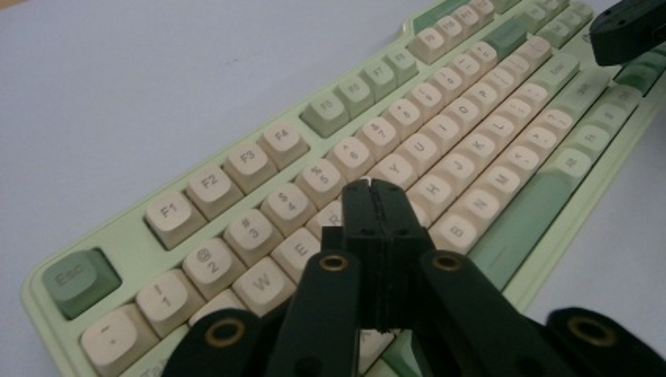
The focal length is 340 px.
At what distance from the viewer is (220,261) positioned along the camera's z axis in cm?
12.7

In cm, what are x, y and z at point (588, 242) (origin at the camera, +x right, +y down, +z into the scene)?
(13.0, 2.7, 17.3)

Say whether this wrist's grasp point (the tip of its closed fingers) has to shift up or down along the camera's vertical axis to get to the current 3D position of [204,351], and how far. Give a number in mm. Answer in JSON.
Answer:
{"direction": "down", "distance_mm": 18}

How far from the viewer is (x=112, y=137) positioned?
7.95 inches

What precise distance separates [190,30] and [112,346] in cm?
23.4

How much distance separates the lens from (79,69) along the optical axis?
23.4 centimetres

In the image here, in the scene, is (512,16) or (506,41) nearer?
(506,41)

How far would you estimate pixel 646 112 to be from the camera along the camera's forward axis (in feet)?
0.641

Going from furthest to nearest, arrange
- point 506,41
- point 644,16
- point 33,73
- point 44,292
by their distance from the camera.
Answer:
point 33,73 → point 506,41 → point 644,16 → point 44,292

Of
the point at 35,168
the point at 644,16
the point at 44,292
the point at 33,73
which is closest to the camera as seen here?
the point at 44,292

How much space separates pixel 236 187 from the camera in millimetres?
145

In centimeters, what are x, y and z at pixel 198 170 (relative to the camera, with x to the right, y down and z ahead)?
(-5.7, -0.8, 14.4)

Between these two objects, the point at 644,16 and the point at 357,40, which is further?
the point at 357,40

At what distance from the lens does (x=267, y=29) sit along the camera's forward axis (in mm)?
266

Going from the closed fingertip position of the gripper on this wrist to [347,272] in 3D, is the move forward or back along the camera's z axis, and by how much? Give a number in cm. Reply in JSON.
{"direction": "back", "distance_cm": 4.7}

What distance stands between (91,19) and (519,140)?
1.048 ft

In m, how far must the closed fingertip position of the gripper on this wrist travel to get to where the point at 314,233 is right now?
0.032

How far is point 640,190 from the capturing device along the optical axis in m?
0.191

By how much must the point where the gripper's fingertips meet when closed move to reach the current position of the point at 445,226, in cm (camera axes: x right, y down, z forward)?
(3.7, 0.8, 2.9)

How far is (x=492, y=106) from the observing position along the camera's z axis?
0.186m

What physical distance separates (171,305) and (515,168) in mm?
158

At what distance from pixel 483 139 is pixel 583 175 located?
50mm

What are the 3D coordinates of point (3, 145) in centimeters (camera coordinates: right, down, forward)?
(-19.1, -2.5, 19.6)

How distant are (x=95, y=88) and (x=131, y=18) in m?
0.083

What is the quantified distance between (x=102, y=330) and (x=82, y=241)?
4.2 cm

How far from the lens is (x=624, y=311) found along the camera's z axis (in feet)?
0.506
